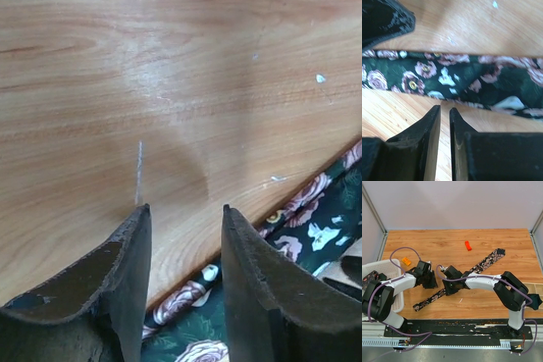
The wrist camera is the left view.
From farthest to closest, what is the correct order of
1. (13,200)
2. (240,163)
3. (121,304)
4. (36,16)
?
(240,163) → (13,200) → (36,16) → (121,304)

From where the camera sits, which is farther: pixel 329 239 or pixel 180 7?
pixel 329 239

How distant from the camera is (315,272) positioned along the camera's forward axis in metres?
0.179

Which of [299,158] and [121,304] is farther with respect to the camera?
[299,158]

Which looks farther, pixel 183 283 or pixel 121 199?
pixel 183 283

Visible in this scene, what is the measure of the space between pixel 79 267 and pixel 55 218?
52mm

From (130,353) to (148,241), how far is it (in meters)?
0.045

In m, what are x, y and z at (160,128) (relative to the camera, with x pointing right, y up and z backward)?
(-0.006, 0.017, -0.139)

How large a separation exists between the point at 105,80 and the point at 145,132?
21 mm

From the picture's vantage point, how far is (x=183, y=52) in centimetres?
12.9

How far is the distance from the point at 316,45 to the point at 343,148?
4.6 cm

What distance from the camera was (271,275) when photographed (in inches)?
3.52

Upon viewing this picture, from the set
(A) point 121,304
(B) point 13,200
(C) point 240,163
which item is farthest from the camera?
(C) point 240,163

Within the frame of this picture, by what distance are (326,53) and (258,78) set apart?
27 mm

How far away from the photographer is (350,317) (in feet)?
0.209

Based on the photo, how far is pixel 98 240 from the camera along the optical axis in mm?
151

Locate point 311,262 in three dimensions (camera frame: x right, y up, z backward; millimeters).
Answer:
(52, -32, -175)

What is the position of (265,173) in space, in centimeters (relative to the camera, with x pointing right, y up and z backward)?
(3.1, 0.3, -16.3)

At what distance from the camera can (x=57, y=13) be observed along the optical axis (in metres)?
0.112

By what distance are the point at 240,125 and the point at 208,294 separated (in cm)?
6.7

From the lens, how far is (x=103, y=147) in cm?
13.5

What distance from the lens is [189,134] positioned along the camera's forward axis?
0.144 metres

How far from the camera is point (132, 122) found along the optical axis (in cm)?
13.5
